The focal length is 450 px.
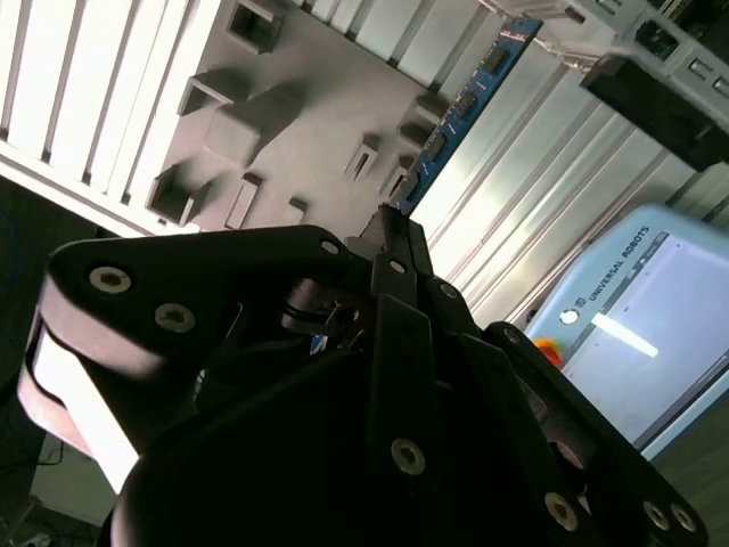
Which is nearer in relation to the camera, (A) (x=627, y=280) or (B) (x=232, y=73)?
(B) (x=232, y=73)

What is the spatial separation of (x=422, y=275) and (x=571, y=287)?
321mm

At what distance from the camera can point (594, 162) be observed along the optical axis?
1.284ft

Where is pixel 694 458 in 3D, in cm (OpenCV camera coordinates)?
(126.2, 72.0, 169.9)

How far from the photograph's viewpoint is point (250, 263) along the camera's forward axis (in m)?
0.097

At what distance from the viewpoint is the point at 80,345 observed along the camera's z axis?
7.2 cm

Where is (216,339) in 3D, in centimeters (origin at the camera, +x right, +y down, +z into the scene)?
(-2.5, 1.2, 7.8)

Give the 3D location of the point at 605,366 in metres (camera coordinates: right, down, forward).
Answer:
(0.249, 0.099, 0.460)

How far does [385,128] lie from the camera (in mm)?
383

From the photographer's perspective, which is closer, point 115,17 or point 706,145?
point 706,145

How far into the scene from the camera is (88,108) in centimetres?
39.9

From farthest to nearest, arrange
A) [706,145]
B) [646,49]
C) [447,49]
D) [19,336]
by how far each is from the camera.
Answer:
[19,336]
[447,49]
[706,145]
[646,49]

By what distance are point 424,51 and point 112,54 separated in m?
0.261

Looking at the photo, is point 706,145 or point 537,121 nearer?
point 706,145

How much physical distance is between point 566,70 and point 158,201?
0.362 m

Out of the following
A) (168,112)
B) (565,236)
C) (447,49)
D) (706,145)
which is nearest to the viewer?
(706,145)

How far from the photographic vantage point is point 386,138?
38.7 centimetres

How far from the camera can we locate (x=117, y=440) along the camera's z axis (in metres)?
0.067

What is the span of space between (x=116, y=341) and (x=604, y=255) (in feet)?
1.332

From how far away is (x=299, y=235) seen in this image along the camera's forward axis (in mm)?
114

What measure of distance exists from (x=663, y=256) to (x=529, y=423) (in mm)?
390

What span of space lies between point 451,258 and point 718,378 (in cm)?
31.9

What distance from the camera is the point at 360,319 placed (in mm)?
106
